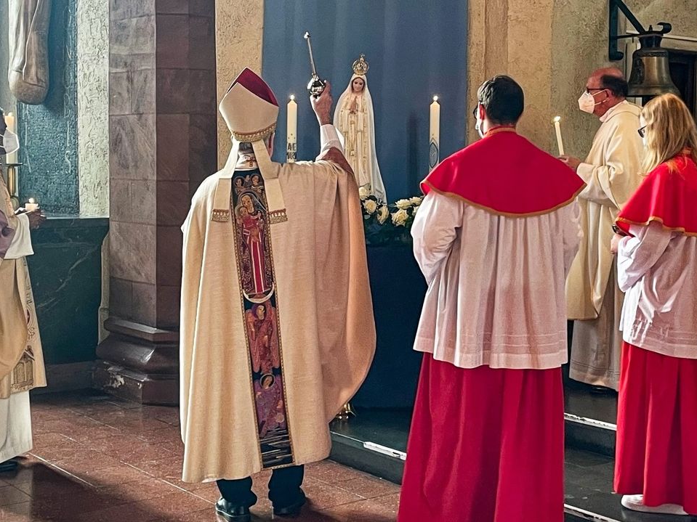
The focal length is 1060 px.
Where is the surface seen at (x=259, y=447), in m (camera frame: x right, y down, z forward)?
(-0.35, 0.74, 4.20)

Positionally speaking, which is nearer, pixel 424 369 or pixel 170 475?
pixel 424 369

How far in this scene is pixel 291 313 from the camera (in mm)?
4277

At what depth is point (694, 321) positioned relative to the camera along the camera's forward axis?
4.05 meters

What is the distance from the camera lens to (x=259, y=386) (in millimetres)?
4230

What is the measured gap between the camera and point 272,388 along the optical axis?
13.9 ft

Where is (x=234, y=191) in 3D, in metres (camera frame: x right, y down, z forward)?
(-0.46, -0.28, 4.24)

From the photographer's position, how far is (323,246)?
437 cm

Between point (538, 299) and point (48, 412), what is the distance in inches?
147

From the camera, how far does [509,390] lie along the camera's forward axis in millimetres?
3682

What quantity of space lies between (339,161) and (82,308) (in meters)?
3.38

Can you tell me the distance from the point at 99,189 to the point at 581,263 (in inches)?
133

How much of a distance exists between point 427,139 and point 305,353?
2.49m

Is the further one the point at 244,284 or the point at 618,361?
the point at 618,361

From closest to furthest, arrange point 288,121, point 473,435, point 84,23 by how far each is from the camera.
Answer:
point 473,435 → point 288,121 → point 84,23

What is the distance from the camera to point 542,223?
3720 mm

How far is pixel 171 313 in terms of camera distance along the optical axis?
22.1ft

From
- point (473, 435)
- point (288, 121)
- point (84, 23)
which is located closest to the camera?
point (473, 435)

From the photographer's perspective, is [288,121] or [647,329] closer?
[647,329]

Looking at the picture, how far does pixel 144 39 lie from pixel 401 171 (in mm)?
1826

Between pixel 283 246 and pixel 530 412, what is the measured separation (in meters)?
1.21

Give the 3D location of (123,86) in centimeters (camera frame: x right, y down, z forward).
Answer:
(-146, -113, 684)

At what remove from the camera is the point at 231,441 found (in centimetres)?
419
